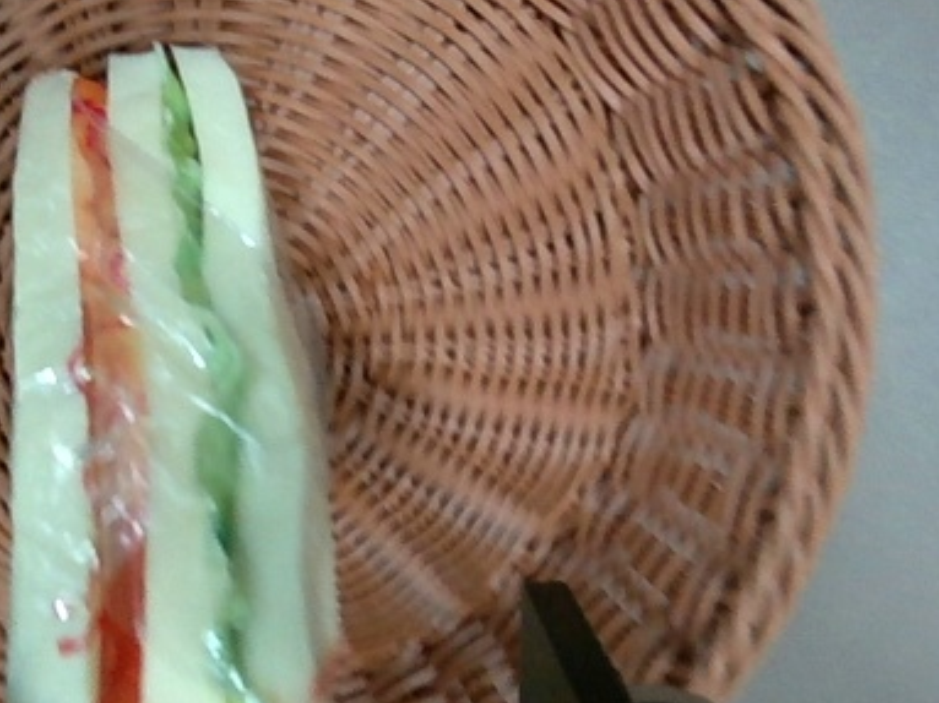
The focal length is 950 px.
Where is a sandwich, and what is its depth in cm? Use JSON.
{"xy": [160, 449], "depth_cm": 15.3}
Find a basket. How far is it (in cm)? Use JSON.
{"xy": [601, 180], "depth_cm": 23.2}
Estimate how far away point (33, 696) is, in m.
0.133
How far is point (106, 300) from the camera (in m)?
0.168
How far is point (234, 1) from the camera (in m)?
0.225
